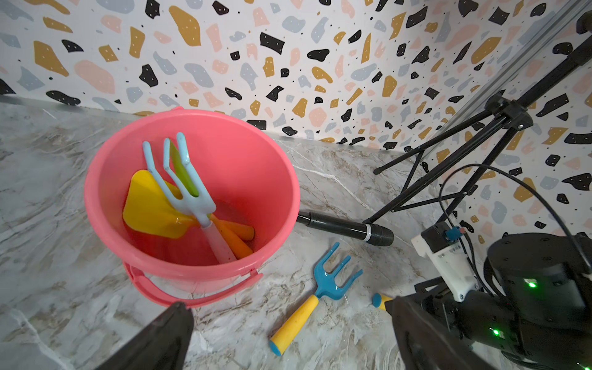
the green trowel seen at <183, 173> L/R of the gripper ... Left
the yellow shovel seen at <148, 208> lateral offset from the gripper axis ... 7 inches left
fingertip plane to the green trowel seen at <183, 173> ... 7 inches
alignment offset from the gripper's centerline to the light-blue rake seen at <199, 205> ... 5 inches left / 2 inches down
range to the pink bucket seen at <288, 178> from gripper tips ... 7 inches
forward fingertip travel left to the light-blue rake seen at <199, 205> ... 7 inches
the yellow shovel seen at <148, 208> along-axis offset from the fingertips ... 6 inches
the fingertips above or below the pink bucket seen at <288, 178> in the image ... Below
